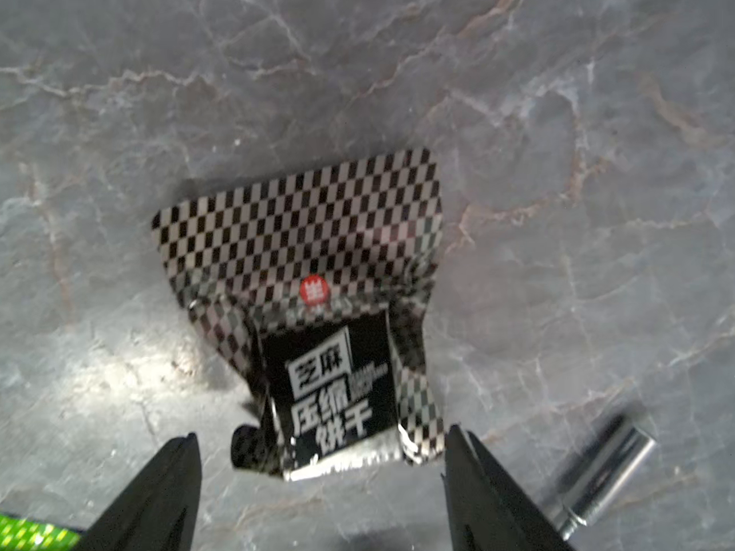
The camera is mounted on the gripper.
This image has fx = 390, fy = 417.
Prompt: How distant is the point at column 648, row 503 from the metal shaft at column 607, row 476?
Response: 34 mm

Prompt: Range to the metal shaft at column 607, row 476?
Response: 138 mm

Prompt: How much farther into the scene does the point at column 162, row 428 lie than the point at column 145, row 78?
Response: 31 mm

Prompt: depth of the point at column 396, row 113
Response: 94 mm

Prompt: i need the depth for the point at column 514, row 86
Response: 97 mm

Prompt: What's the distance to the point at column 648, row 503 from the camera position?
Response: 157 mm

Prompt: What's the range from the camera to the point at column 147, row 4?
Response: 76 mm

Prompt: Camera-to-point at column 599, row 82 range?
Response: 101 mm

